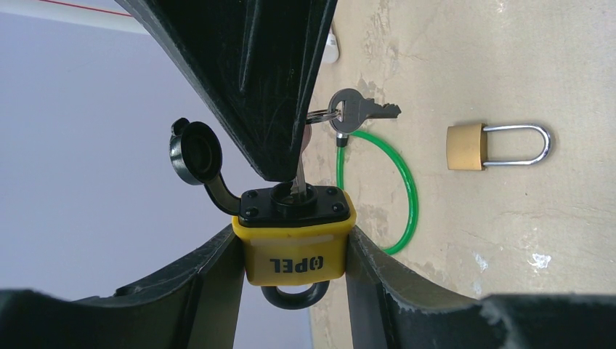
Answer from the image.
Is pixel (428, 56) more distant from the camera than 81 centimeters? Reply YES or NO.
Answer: NO.
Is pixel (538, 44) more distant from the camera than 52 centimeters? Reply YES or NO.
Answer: NO.
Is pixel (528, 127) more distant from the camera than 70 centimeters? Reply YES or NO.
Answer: NO.
